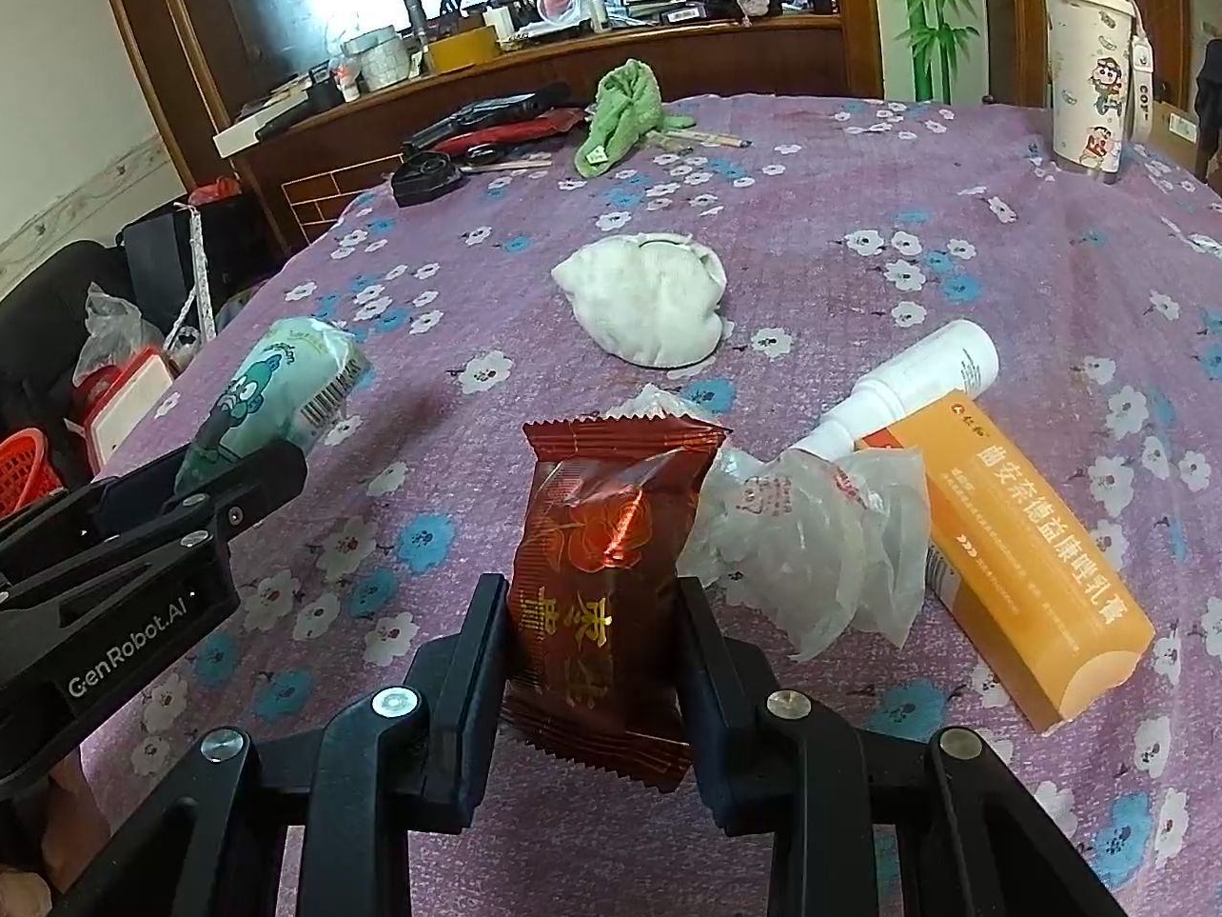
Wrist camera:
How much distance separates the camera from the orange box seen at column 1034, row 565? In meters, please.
0.115 meters
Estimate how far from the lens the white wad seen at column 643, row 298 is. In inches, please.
8.9 inches
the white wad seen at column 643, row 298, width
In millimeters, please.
63 millimeters
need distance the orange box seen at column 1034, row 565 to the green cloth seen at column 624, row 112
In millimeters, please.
475 millimeters
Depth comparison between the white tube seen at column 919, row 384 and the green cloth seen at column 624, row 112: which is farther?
The green cloth
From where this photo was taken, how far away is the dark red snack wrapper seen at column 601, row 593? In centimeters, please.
9.9 centimeters
